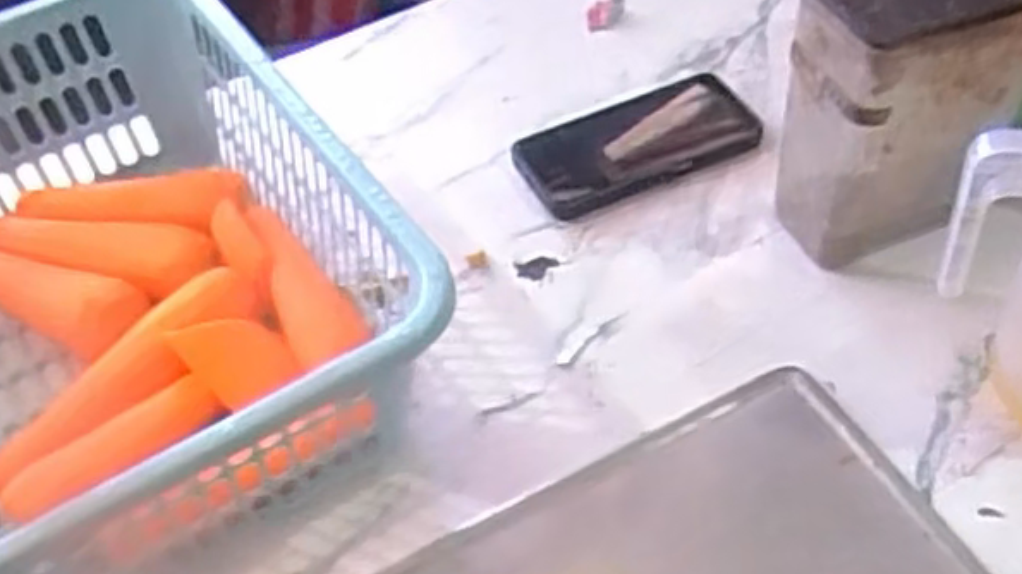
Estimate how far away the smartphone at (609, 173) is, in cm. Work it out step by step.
Edge pixels: (528, 187), (743, 102)
Actual size parallel to the image plane: about 16.2 cm
Size in the image = sqrt((743 - 528)^2 + (187 - 102)^2) = 231 px
Focal length: about 1100 px
Depth = focal length * actual size / size in the image = 1100 * 16.2 / 231 = 77.1 cm
